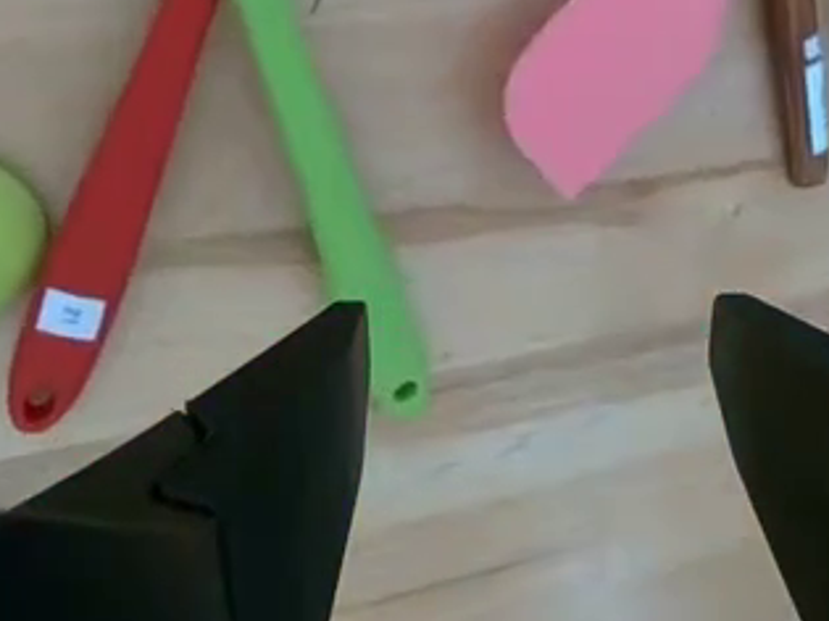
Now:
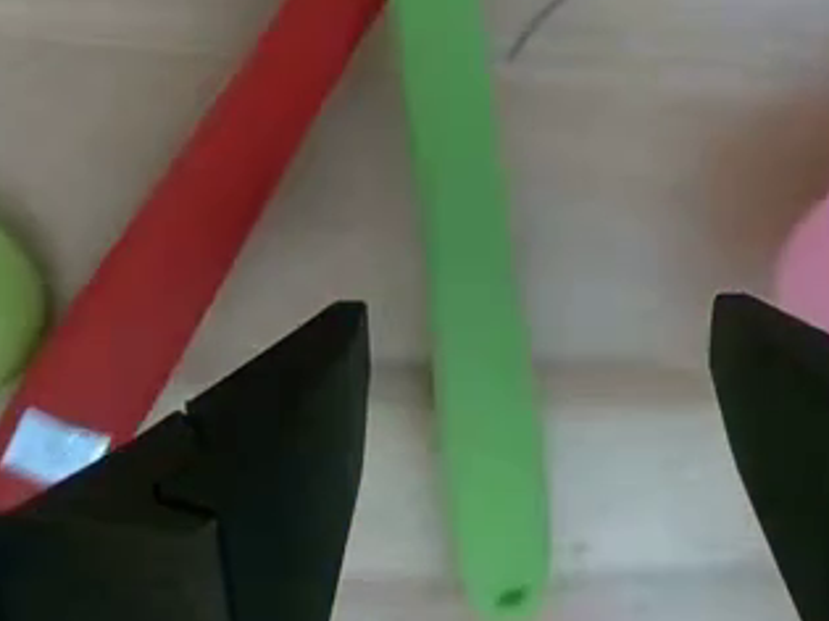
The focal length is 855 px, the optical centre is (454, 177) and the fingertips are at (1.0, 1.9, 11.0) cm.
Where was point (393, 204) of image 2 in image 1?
[258, 120]
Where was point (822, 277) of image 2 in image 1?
[531, 121]
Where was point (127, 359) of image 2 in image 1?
[106, 252]
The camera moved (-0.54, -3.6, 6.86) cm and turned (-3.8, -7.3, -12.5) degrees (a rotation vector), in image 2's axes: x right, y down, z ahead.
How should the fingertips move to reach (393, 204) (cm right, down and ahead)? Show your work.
Same point in image 1: (258, 120)
Lens distortion: small
Corrected for the turn = (258, 120) rotated by (3.8, 7.3, 12.5) degrees = (391, 36)
Disparity in y = 36 - 204 = -168 px
Pixels from centre = 36 - 177 = -141 px
Depth = (focal length · move down - pixels from centre · move ahead) / disparity = (855 · (-3.6) - (-141) · 6.86) / (-168) = (-3078 - (-967.26)) / (-168) = -2110.74 / (-168) = 12.6 cm
Right of the camera = (x - centre x) · depth / focal length = (393 - 454) · 12.6 / 855 = -0.9 cm
Down from the camera = (y - centre y) · depth / focal length = (204 - 177) · 12.6 / 855 = 0.4 cm
From the fingertips = (right, down, depth) - fingertips = (-0.9, 0.4, 12.6) - (1.0, 1.9, 11.0) = (-1.9, -1.5, 1.6) cm
If I closed now, would that point be between the fingertips? no
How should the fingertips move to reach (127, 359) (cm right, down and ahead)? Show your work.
Same point in image 1: (106, 252)
Lens distortion: small
Corrected for the turn = (106, 252) rotated by (3.8, 7.3, 12.5) degrees = (225, 131)
Disparity in y = 131 - 359 = -228 px
Pixels from centre = 131 - 177 = -46 px
Depth = (focal length · move down - pixels from centre · move ahead) / disparity = (855 · (-3.6) - (-46) · 6.86) / (-228) = (-3078 - (-315.56)) / (-228) = -2762.44 / (-228) = 12.1 cm
Right of the camera = (x - centre x) · depth / focal length = (127 - 454) · 12.1 / 855 = -4.6 cm
Down from the camera = (y - centre y) · depth / focal length = (359 - 177) · 12.1 / 855 = 2.6 cm
From the fingertips = (right, down, depth) - fingertips = (-4.6, 2.6, 12.1) - (1.0, 1.9, 11.0) = (-5.6, 0.7, 1.1) cm
If I closed now, would that point be between the fingertips? no
